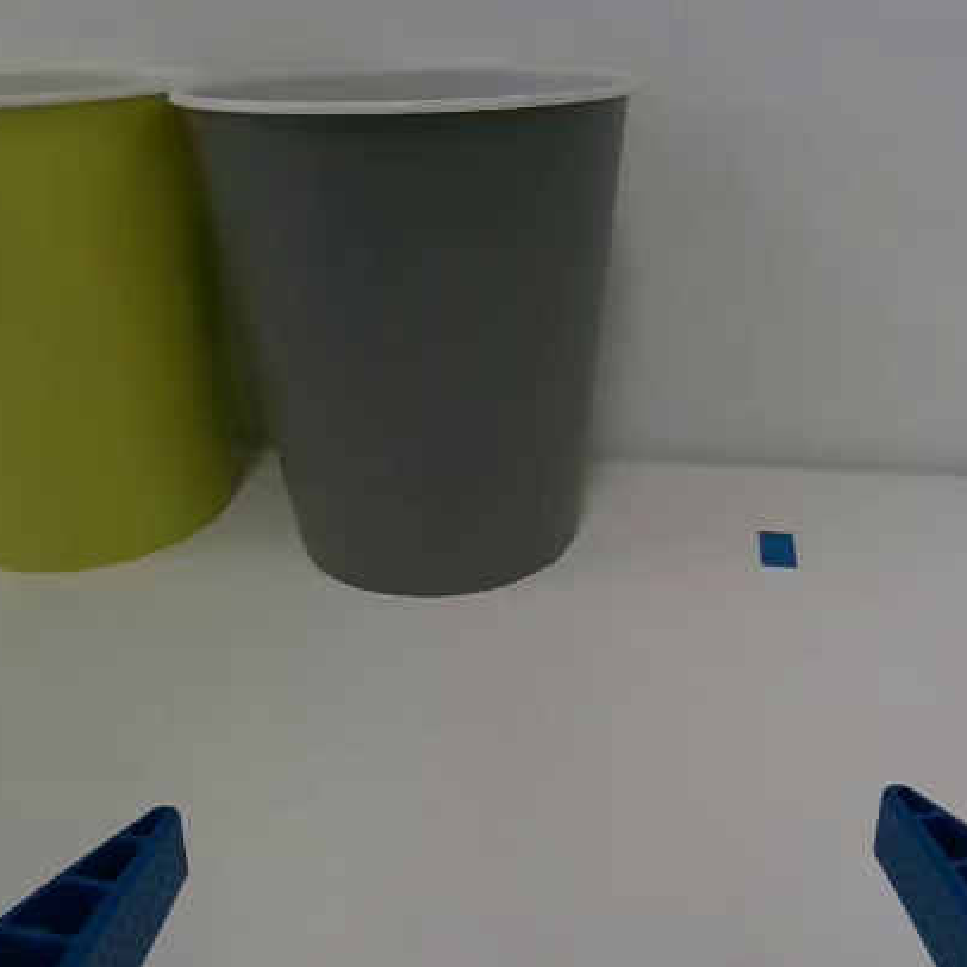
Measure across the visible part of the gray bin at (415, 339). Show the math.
Physical span ≈ 28.9 cm
Opposite edges: (401, 72), (401, 594)
Span in pixels = 594 - 72 = 522 px
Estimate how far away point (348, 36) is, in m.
0.51
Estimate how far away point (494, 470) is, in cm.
44.8
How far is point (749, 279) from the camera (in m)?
0.56
